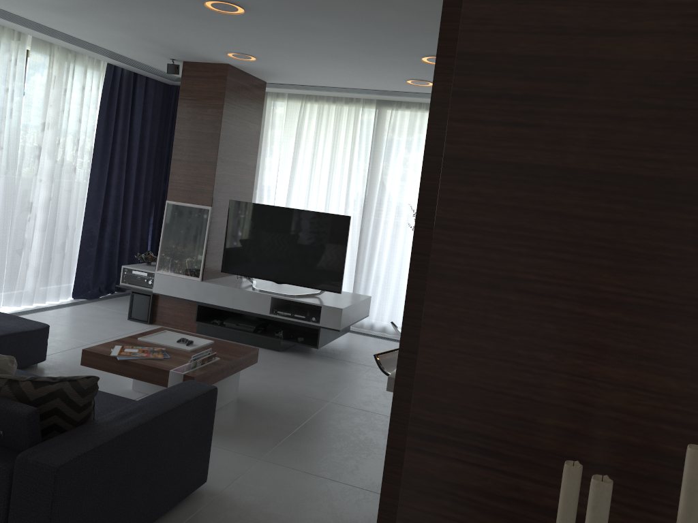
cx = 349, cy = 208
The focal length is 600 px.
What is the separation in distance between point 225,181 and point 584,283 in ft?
17.6

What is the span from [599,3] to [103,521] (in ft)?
7.73

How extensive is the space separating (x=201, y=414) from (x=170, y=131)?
529 cm

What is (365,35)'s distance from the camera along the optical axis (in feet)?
13.3

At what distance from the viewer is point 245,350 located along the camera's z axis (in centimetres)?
409

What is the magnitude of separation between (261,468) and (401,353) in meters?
1.24

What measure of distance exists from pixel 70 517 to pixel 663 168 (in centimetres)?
216

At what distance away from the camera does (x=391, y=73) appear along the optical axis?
516 cm

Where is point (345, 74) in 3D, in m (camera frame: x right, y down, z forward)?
(-0.03, -1.20, 5.44)

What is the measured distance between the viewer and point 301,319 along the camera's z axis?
17.3 ft

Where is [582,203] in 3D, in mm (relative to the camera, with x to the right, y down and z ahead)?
(259, -4, 668)

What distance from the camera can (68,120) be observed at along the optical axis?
238 inches

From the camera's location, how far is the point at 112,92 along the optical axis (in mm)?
6570

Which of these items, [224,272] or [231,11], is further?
[224,272]

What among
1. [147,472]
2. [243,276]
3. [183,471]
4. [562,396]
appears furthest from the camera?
[243,276]

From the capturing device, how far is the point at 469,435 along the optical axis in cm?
70

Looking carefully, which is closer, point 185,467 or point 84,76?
point 185,467

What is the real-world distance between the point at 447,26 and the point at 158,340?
2.84 metres

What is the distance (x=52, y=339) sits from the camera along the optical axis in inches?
194

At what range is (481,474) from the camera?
27.4 inches

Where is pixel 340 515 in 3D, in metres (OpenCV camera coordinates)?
(-0.04, 1.43, 2.79)

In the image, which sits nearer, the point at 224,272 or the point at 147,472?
the point at 147,472

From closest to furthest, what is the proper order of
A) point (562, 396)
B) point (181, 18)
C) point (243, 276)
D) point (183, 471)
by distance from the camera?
point (562, 396)
point (183, 471)
point (181, 18)
point (243, 276)
